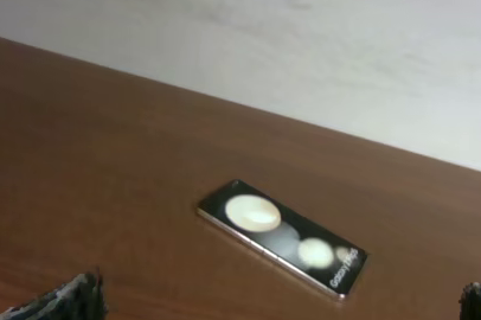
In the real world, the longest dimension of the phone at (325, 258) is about 0.166 metres.
